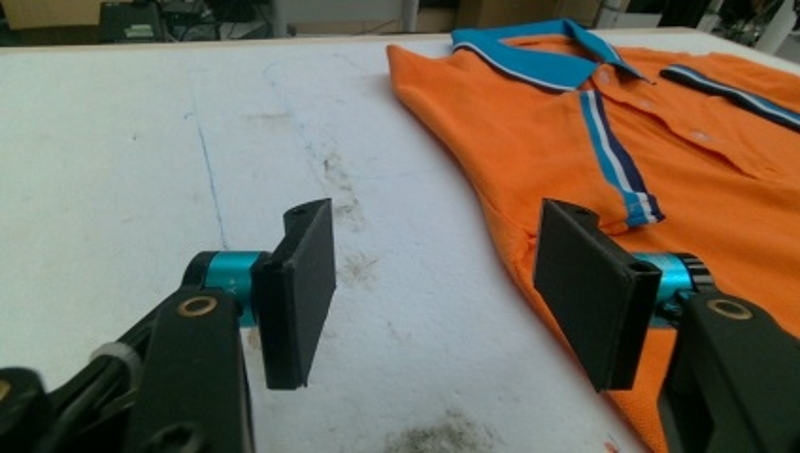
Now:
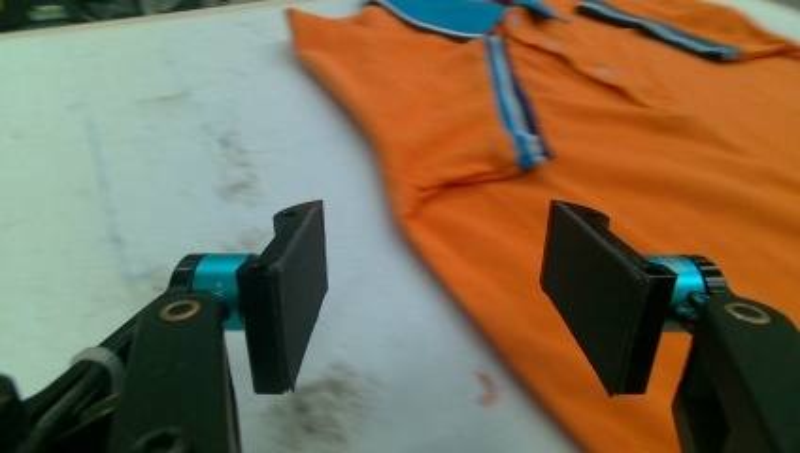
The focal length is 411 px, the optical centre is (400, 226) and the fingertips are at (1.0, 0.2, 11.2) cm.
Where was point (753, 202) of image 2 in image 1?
out of view
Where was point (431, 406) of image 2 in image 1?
out of view
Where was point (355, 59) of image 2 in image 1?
[452, 98]
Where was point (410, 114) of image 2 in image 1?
[510, 158]
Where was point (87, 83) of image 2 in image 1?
[198, 96]
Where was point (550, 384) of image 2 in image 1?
out of view
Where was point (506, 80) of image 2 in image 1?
[603, 135]
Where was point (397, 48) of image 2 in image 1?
[492, 92]
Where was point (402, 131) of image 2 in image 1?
[504, 173]
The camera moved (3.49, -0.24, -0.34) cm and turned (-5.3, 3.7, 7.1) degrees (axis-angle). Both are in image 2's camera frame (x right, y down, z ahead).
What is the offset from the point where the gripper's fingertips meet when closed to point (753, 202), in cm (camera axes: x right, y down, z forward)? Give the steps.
Match in image 1: out of view, so can't triangulate
Estimated depth ≈ 19.7 cm
Right of the camera ≈ 17.1 cm
Down from the camera ≈ -1.1 cm
From the fingertips = (right, down, depth) - fingertips = (17.1, -1.1, 19.7) - (1.0, 0.2, 11.2) = (16.1, -1.3, 8.5) cm
Between the fingers? no
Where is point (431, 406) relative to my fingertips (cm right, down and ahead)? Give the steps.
Match in image 1: out of view, so can't triangulate
Estimated depth ≈ 12.8 cm
Right of the camera = (x - centre x) · depth / focal length = (431 - 400) · 12.8 / 411 = 1.0 cm
Down from the camera = (y - centre y) · depth / focal length = (406 - 226) · 12.8 / 411 = 5.6 cm
From the fingertips = (right, down, depth) - fingertips = (1.0, 5.6, 12.8) - (1.0, 0.2, 11.2) = (0.0, 5.4, 1.6) cm
Between the fingers? no
